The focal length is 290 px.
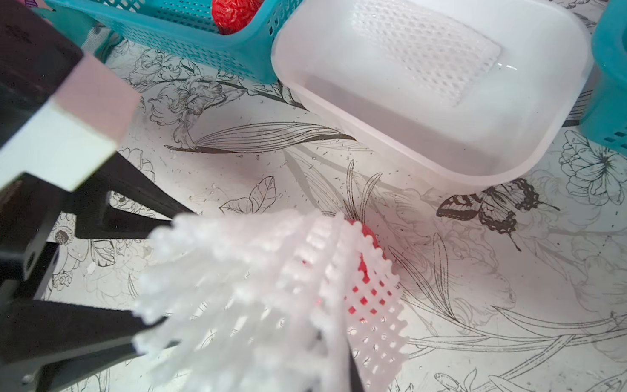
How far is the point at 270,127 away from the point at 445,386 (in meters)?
0.271

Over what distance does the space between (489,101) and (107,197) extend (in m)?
0.316

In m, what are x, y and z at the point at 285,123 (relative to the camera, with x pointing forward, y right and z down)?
(0.322, -0.032, -0.078)

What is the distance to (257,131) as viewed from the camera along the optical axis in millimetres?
328

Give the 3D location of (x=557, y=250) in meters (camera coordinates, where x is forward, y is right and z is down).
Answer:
(0.225, 0.190, 0.039)

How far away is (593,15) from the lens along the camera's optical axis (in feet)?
0.868

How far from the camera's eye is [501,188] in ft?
0.809

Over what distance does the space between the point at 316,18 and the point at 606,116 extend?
0.262 m

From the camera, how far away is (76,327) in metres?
0.120

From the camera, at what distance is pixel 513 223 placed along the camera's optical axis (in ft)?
0.779

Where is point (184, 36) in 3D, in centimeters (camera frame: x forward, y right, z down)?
(24.7, -11.4, -13.2)

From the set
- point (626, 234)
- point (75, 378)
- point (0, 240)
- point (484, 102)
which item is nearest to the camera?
point (0, 240)

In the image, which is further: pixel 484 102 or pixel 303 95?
pixel 484 102

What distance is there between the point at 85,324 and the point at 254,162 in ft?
0.702

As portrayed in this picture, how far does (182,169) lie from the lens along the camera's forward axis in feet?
1.113

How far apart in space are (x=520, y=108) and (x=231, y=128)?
30.0cm

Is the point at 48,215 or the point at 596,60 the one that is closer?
the point at 48,215

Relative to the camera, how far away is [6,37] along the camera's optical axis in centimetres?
7.1

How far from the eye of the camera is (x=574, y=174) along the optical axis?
235 millimetres

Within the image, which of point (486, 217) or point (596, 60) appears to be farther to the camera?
point (486, 217)

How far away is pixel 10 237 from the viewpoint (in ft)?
0.390

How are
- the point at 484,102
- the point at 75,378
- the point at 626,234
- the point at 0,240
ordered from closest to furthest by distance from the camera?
the point at 0,240 < the point at 75,378 < the point at 626,234 < the point at 484,102

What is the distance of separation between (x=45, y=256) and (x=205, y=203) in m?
0.163
